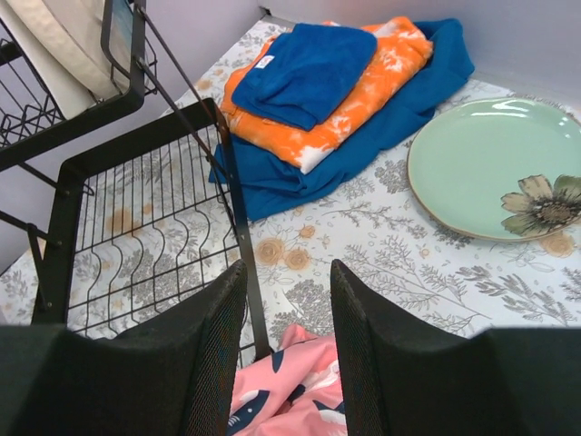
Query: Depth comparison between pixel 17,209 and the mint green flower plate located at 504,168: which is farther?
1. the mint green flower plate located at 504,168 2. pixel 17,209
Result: 2.
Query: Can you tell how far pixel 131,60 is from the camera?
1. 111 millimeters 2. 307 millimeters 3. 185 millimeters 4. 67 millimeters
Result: 2.
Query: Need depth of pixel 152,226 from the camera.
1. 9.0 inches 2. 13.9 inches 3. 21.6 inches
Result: 3.
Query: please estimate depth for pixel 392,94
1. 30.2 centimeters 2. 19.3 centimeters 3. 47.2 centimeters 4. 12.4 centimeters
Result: 3.
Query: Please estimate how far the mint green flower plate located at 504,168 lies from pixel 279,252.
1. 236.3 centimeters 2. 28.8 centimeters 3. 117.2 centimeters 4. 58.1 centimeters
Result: 2.
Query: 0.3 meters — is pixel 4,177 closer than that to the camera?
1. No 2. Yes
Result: 1.
